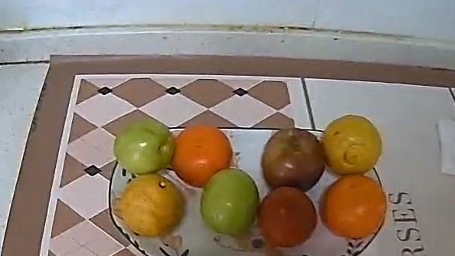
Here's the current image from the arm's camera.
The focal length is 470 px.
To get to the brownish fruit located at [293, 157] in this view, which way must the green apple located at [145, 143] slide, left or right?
right

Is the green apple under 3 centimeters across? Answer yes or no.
no

